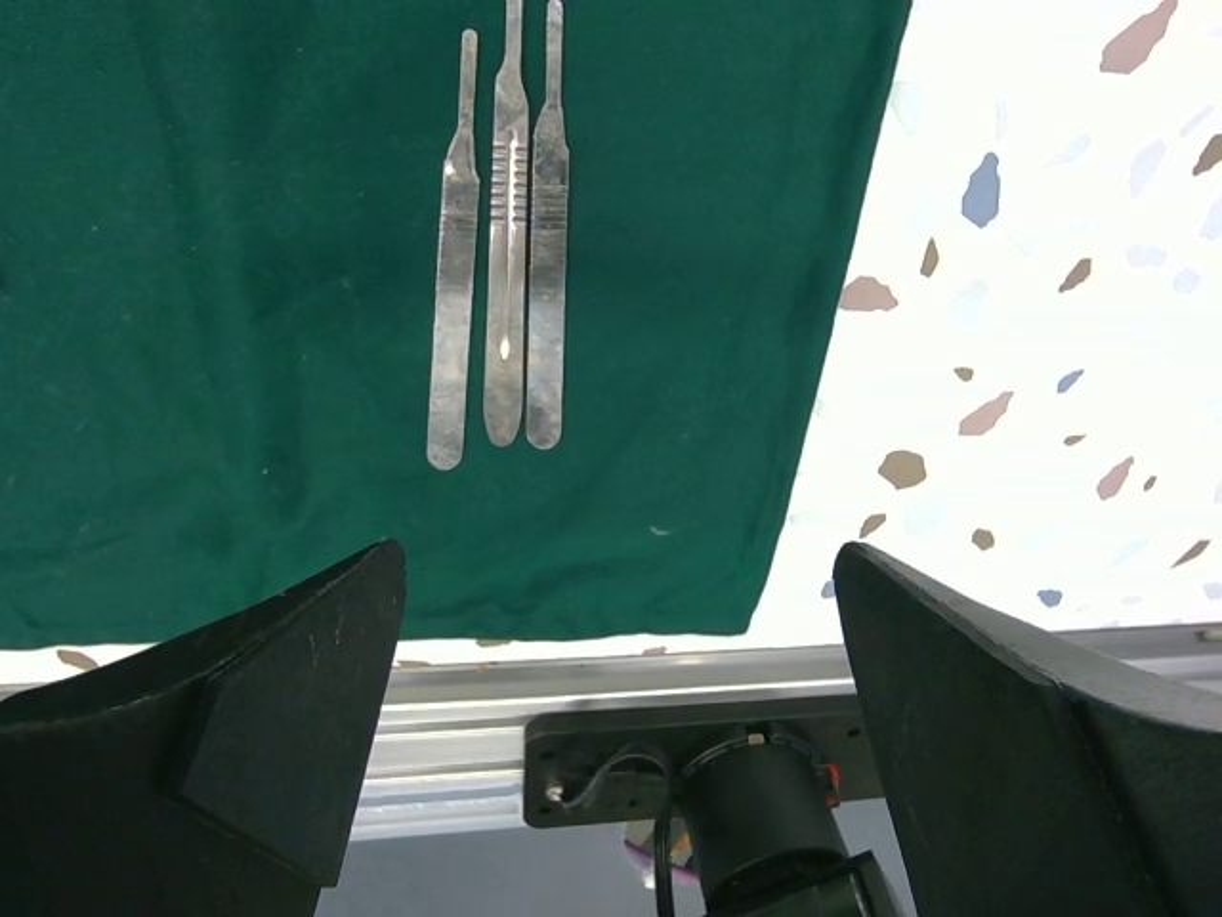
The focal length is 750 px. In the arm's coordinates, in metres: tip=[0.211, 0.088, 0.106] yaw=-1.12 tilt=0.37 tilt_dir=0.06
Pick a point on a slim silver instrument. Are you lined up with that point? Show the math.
Slim silver instrument: at (461, 182)
Spot straight below the gripper: (576, 370)
Error right in the image ≈ -0.029 m
Error up in the image ≈ 0.056 m
Image right, in the arm's axes = (cos(yaw), sin(yaw)) = (cos(-1.12), sin(-1.12)) = (0.436, -0.900)
Image up, in the arm's axes = (-sin(yaw), cos(yaw)) = (0.900, 0.436)
Move = error right · image right + error up · image up = -0.029 · (0.436, -0.900) + 0.056 · (0.900, 0.436) = (0.038, 0.051) m
Target = tip + move = (0.211, 0.088) + (0.038, 0.051) = (0.249, 0.139) m
Length of the move = √(0.038² + 0.051²) = 0.064 m
Lined up (within 0.02 m)? 0.064 ≥ 0.02, so no
